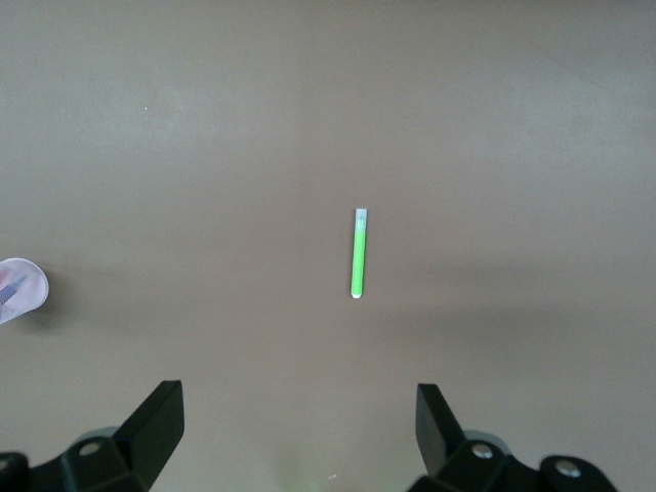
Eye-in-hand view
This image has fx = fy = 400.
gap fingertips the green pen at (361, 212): 42.8 cm
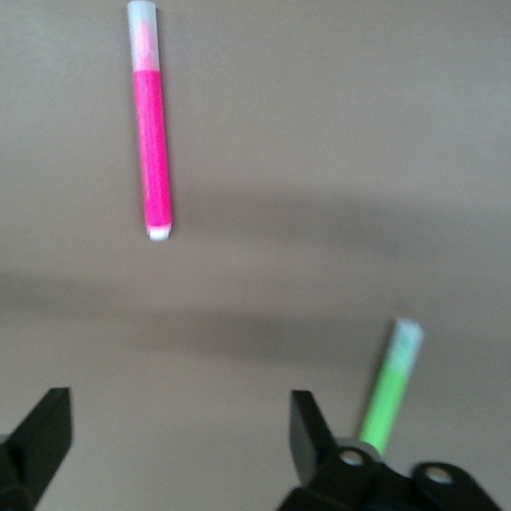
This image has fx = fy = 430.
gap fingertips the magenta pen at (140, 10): 20.6 cm
